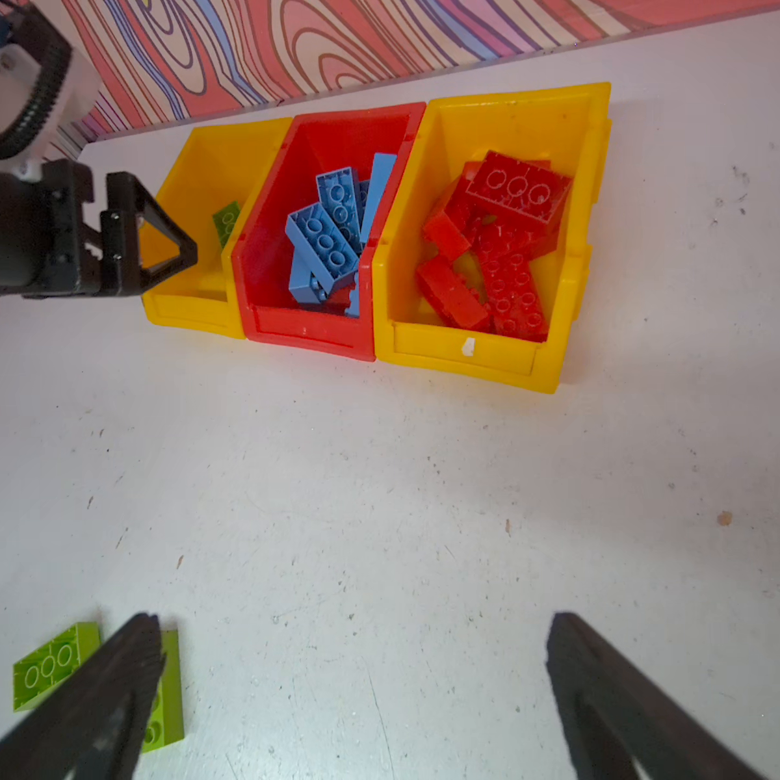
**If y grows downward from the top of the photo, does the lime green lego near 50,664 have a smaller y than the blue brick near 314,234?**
no

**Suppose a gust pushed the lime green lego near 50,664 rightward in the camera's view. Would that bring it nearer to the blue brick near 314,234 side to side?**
yes

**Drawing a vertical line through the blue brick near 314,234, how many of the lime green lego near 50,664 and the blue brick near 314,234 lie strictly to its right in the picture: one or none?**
none

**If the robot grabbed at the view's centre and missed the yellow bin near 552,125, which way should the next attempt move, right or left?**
right

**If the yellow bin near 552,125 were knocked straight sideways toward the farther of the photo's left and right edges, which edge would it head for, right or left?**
left

